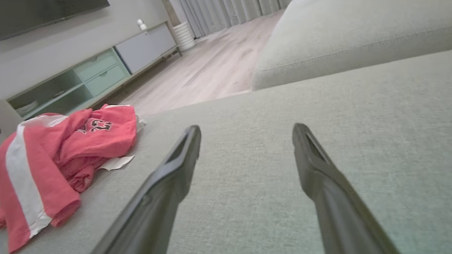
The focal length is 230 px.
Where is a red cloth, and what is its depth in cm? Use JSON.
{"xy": [51, 156], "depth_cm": 28.6}
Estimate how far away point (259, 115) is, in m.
0.296
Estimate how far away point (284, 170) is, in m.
0.195
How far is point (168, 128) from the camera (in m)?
0.376
